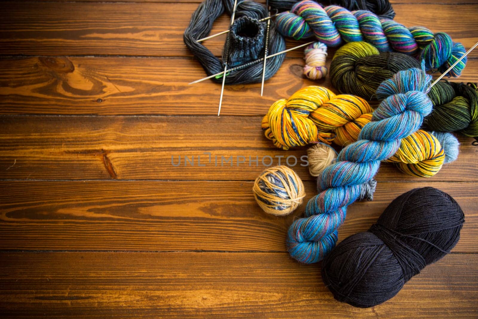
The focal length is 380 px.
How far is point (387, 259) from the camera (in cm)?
43.8
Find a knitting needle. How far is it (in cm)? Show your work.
Pixel: (256, 61)
Edges: (188, 84), (313, 41)
Size in the image = √((313 − 188)² + (84 − 41)²) = 132 px
Physical size ≈ 20.5 cm
Distance = focal length × physical size ÷ size in the image = 380 × 20.5 ÷ 132 = 59.0 cm
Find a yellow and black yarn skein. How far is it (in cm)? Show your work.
Pixel: (344, 127)
Edges: (270, 107), (444, 156)
Size in the image = √((444 − 270)² + (156 − 107)²) = 181 px
Physical size ≈ 24.1 cm
Distance = focal length × physical size ÷ size in the image = 380 × 24.1 ÷ 181 = 50.6 cm
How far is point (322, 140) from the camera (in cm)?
52.2
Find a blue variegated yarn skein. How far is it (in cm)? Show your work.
Pixel: (360, 163)
Edges: (295, 258), (423, 71)
Size in the image = √((423 − 295)² + (258 − 71)²) = 227 px
Physical size ≈ 27.3 cm
Distance = focal length × physical size ÷ size in the image = 380 × 27.3 ÷ 227 = 45.7 cm
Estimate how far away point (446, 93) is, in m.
0.495
